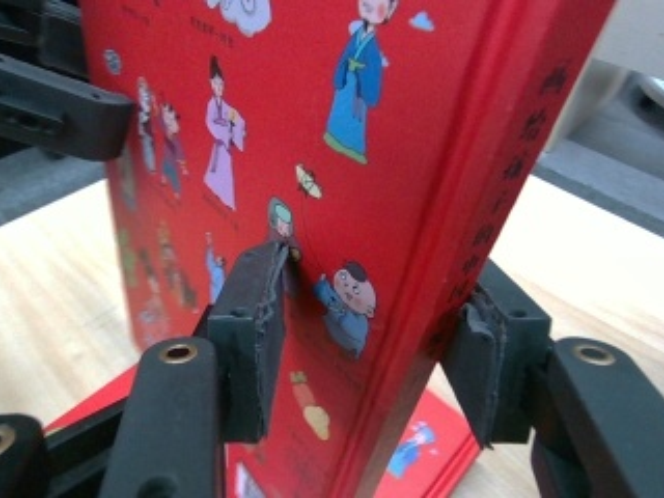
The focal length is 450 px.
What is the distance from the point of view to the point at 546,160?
1.472 metres

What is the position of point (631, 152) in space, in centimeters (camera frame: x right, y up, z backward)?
(99.3, 32.0, -151.1)

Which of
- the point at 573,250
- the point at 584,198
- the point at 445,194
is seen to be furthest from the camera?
the point at 584,198

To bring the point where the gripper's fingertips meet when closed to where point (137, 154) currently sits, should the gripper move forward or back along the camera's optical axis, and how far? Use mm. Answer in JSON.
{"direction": "forward", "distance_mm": 61}

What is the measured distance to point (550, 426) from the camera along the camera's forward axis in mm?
67

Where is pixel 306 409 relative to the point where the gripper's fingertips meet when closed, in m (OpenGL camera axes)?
(-0.013, -0.036, -0.006)

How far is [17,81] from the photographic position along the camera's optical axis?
5.05 inches

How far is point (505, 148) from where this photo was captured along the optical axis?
0.057m

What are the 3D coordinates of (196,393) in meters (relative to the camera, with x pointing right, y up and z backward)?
(-0.018, -0.019, -0.058)

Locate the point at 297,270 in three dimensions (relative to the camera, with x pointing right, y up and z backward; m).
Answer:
(-0.007, -0.005, -0.095)

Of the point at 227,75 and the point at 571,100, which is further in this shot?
the point at 571,100

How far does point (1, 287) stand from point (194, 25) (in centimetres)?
32.8

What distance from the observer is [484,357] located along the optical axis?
7.4cm

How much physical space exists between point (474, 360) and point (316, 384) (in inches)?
1.68

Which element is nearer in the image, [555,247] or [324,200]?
[324,200]

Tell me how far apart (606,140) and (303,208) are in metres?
1.788

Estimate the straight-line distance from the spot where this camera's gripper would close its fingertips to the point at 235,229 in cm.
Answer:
3.4

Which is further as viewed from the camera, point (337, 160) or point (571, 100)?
point (571, 100)

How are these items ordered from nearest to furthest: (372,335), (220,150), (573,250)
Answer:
1. (372,335)
2. (220,150)
3. (573,250)

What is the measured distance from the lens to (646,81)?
64.56 inches

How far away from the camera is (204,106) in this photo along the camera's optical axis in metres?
0.106

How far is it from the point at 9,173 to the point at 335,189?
1692 mm

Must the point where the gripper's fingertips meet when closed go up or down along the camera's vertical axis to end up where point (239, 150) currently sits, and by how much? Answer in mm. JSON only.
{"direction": "up", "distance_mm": 28}

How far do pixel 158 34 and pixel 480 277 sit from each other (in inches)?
3.94

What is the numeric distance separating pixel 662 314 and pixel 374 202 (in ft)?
1.160

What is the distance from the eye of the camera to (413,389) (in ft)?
0.303

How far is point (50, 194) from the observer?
133.8 centimetres
